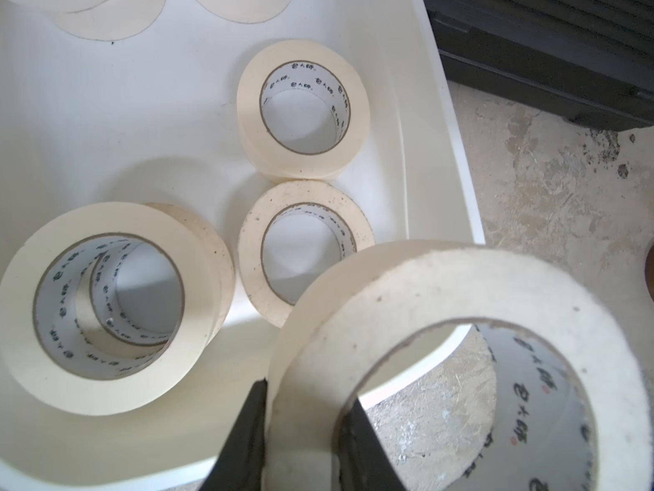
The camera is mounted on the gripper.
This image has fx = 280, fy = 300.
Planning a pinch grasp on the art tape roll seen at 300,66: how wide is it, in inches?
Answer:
4.6 inches
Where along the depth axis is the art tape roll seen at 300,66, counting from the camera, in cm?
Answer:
25.1 centimetres
